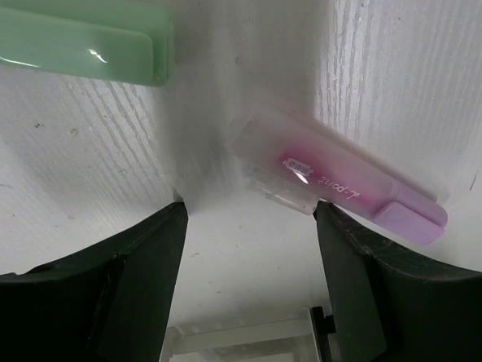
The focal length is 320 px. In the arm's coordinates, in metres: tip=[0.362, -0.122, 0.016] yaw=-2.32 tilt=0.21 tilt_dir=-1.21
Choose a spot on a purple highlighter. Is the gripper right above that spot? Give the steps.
Purple highlighter: pixel (310, 168)
Going straight down, the gripper lands at: (250, 203)
Gap right in the picture ≈ 0.024 m
Gap up in the picture ≈ 0.028 m
Picture right, in the arm's axes = (cos(yaw), sin(yaw)) = (cos(-2.32), sin(-2.32)) = (-0.681, -0.732)
Picture up, in the arm's axes = (-sin(yaw), cos(yaw)) = (0.732, -0.681)
Move = gap right × picture right + gap up × picture up = 0.024 × (-0.681, -0.732) + 0.028 × (0.732, -0.681) = (0.004, -0.037) m
Goal = tip + move = (0.362, -0.122) + (0.004, -0.037) = (0.366, -0.159) m
Length of the move = √(0.004² + (-0.037)²) = 0.037 m
Lined up (within 0.02 m)? 0.037 ≥ 0.02, so no
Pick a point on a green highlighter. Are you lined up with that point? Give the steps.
Green highlighter: pixel (57, 29)
Going straight down, the gripper lands at: (250, 203)
Gap right in the picture ≈ -0.046 m
Gap up in the picture ≈ 0.085 m
Picture right, in the arm's axes = (cos(yaw), sin(yaw)) = (cos(-2.32), sin(-2.32)) = (-0.681, -0.732)
Picture up, in the arm's axes = (-sin(yaw), cos(yaw)) = (0.732, -0.681)
Move = gap right × picture right + gap up × picture up = -0.046 × (-0.681, -0.732) + 0.085 × (0.732, -0.681) = (0.094, -0.024) m
Goal = tip + move = (0.362, -0.122) + (0.094, -0.024) = (0.456, -0.146) m
Length of the move = √(0.094² + (-0.024)²) = 0.097 m
Lined up (within 0.02 m)? 0.097 ≥ 0.02, so no
